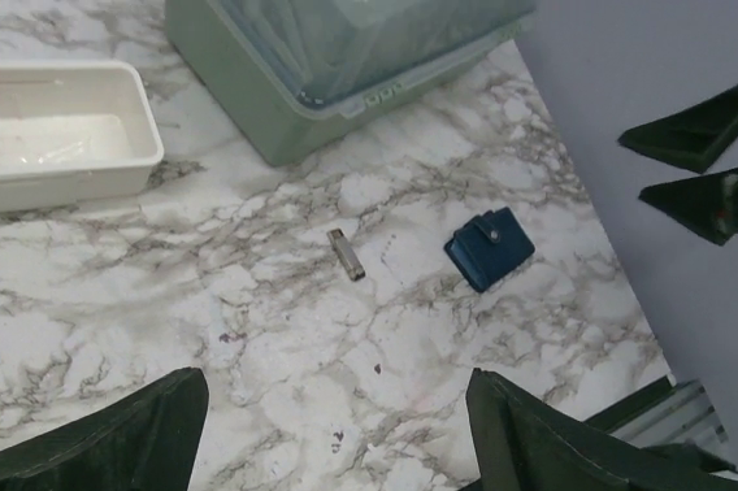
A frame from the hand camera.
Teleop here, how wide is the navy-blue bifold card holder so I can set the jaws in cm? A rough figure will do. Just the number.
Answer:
8
